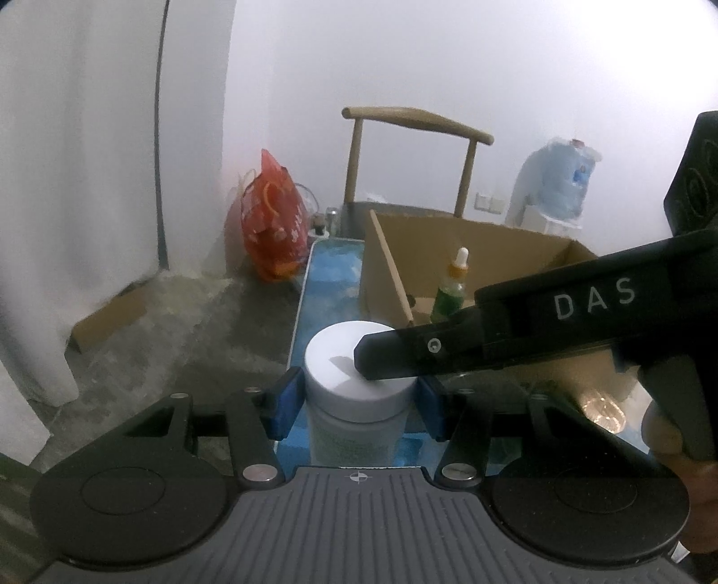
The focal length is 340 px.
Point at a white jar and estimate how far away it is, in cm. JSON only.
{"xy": [357, 418], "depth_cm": 12.1}
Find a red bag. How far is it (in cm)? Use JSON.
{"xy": [275, 218], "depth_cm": 108.2}
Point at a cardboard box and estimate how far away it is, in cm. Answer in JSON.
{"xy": [407, 252], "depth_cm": 40.0}
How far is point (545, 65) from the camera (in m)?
1.191
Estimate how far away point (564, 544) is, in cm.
3.7
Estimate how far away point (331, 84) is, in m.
1.369
